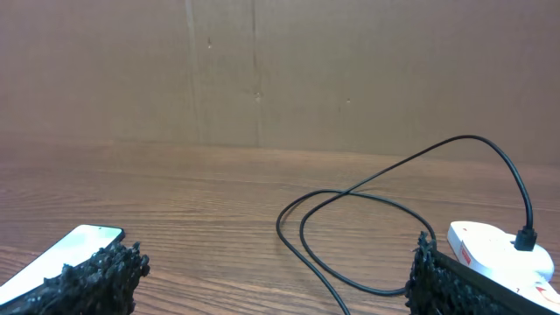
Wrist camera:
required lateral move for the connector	right
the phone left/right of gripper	left
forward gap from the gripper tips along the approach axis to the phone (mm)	222
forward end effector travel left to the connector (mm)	137
